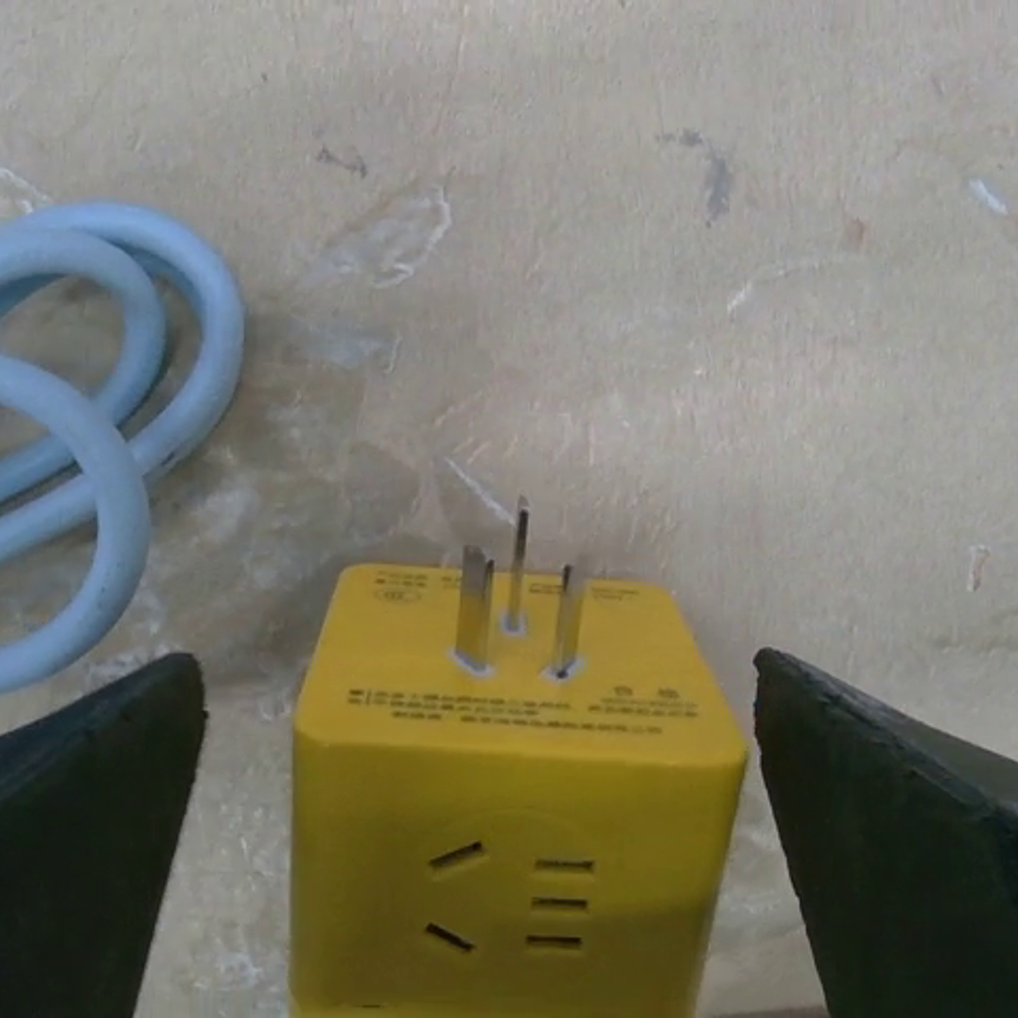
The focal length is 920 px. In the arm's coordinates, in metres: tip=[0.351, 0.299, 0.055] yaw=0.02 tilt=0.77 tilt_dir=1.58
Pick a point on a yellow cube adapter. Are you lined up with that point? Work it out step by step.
Yellow cube adapter: at (520, 753)
Going straight down, the gripper lands at: (478, 684)
Gap right in the picture ≈ 0.005 m
Gap up in the picture ≈ -0.002 m
Picture right, in the arm's axes = (cos(yaw), sin(yaw)) = (cos(0.02), sin(0.02)) = (1.000, 0.020)
Picture up, in the arm's axes = (-sin(yaw), cos(yaw)) = (-0.020, 1.000)
Move = gap right × picture right + gap up × picture up = 0.005 × (1.000, 0.020) + (-0.002) × (-0.020, 1.000) = (0.005, -0.002) m
Goal = tip + move = (0.351, 0.299) + (0.005, -0.002) = (0.356, 0.297) m
Length of the move = √(0.005² + (-0.002)²) = 0.005 m
Lined up (within 0.02 m)? 0.005 < 0.02, so yes
